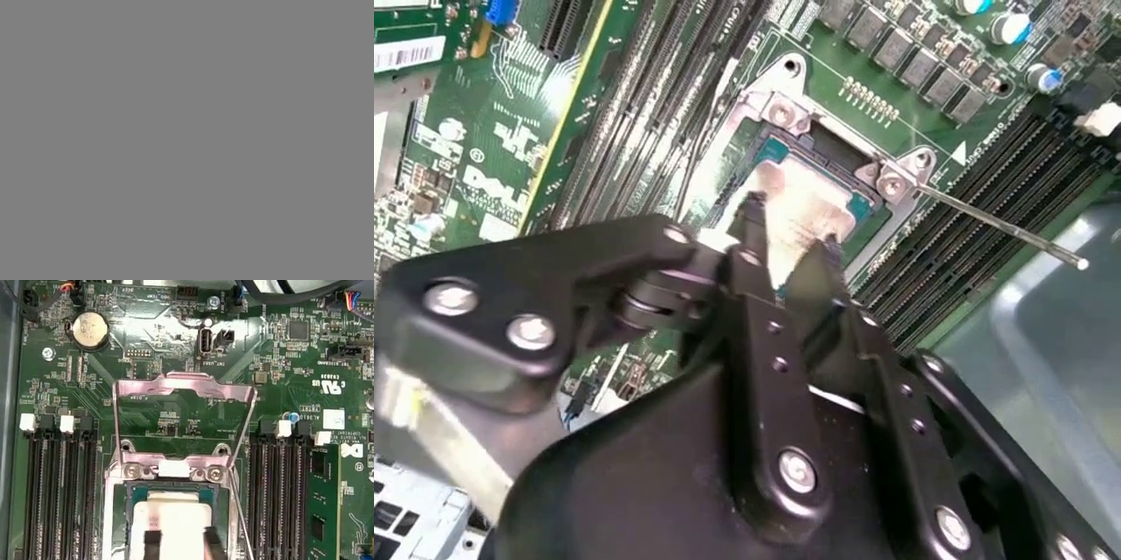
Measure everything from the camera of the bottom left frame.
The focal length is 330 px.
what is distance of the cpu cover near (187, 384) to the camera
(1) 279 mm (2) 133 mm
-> 2
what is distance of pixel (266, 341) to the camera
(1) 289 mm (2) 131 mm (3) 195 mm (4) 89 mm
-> 3
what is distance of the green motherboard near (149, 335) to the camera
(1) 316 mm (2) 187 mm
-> 2
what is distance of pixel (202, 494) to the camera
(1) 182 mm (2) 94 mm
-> 1
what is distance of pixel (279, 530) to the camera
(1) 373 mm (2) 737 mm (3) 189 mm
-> 3
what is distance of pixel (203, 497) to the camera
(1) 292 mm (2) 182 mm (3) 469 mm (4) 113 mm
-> 2
